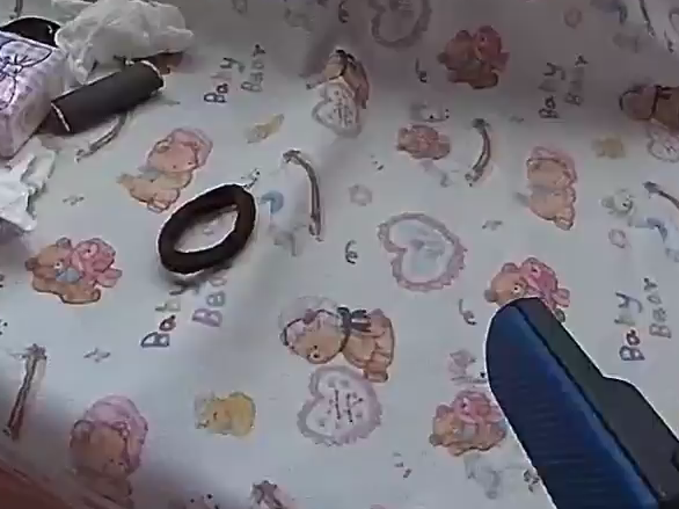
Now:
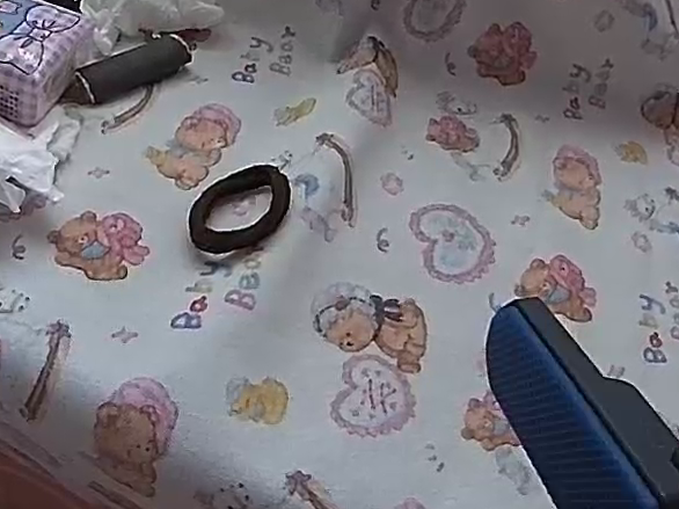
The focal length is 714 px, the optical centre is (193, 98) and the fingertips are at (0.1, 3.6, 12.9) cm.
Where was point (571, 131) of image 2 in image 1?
[547, 131]
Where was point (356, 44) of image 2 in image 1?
[325, 58]
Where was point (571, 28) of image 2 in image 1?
[541, 27]
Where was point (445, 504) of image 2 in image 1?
out of view
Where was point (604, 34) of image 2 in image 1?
[574, 31]
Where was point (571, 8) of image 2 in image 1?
[539, 8]
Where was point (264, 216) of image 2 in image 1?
[229, 235]
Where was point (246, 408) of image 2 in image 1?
[214, 421]
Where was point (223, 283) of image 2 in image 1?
[191, 302]
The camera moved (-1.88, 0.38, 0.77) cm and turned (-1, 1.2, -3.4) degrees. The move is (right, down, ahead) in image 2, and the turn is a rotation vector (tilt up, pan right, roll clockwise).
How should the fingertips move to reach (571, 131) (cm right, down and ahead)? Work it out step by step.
Same point in image 1: (547, 131)
Lens distortion: too large to triangulate
Depth by eye ≈ 29.4 cm
Right of the camera ≈ 17.3 cm
Down from the camera ≈ 1.5 cm
From the fingertips = (right, down, depth) − fingertips = (17.3, 1.5, 29.4) − (0.1, 3.6, 12.9) = (17.2, -2.1, 16.5) cm
Would closing now pinch that exact spot? no
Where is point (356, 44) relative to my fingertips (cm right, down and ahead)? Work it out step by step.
Same point in image 1: (325, 58)
Lens distortion: small
Without the rotation = (325, 58) rotated by (1, -1.2, 3.4) degrees = (312, 53)
Disparity in x = 312 − 356 = -44 px
Pixels from centre = 312 − 193 = 119 px
Depth = (focal length × move right − pixels from centre × move ahead) / disparity = (714 × (-1.88) − 119 × 0.77) / (-44) = (-1342.32 − 91.63) / (-44) = -1433.95 / (-44) = 32.6 cm
Right of the camera ≈ 7.6 cm
Down from the camera ≈ -2.5 cm
From the fingertips = (right, down, depth) − fingertips = (7.6, -2.5, 32.6) − (0.1, 3.6, 12.9) = (7.5, -6.1, 19.7) cm
Would closing now pinch that exact spot? no
